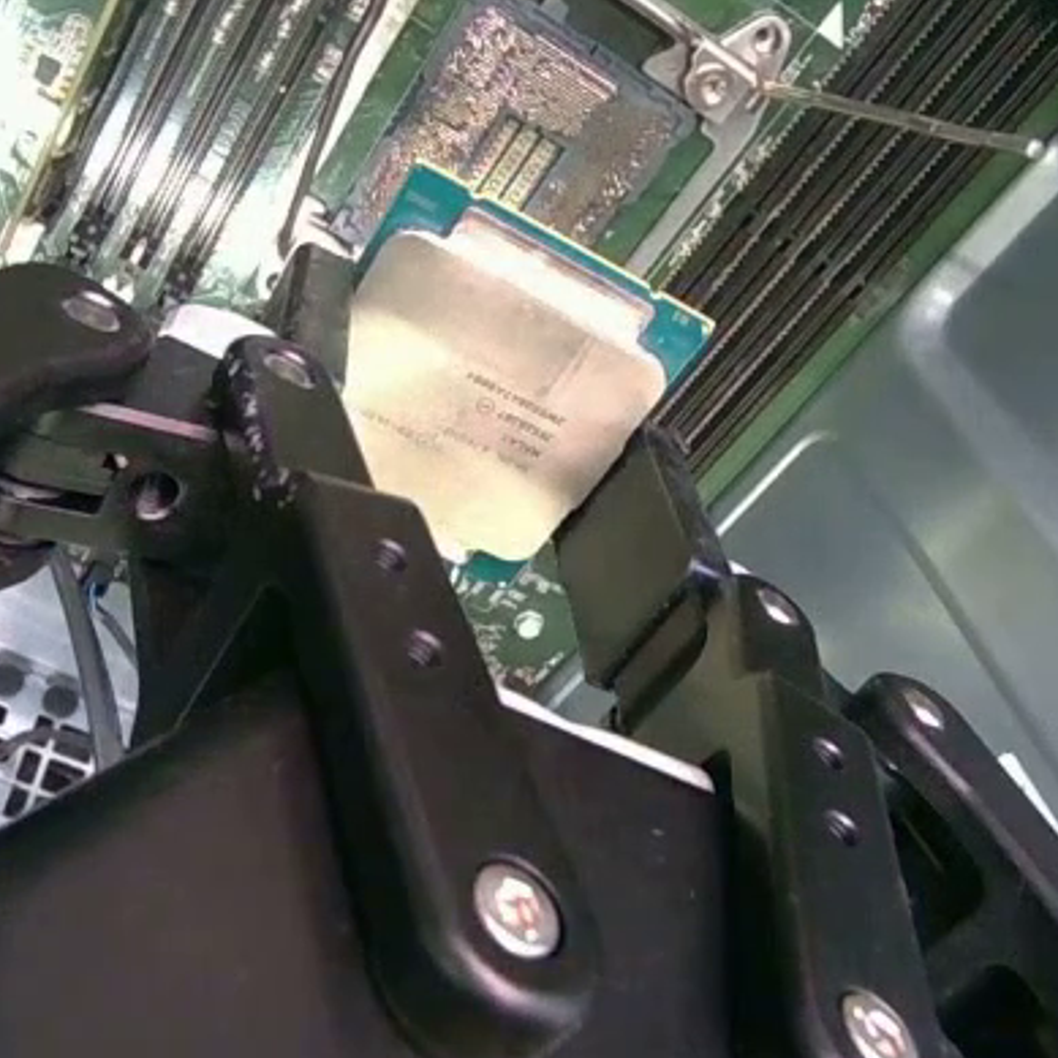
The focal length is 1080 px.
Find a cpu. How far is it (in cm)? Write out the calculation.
Location: (496, 390)
Edges: (352, 307), (616, 459)
Apparent size = sqrt((616 - 352)**2 + (459 - 307)**2) = 305 px
Real size ~ 4.2 cm
Distance from the camera = focal length * real size / apparent size = 1080 * 4.2 / 305 = 14.9 cm
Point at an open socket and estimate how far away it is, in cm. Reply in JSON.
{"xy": [567, 96], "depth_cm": 21.1}
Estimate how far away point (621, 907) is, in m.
0.074
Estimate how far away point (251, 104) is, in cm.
21.4
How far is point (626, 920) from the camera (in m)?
0.074
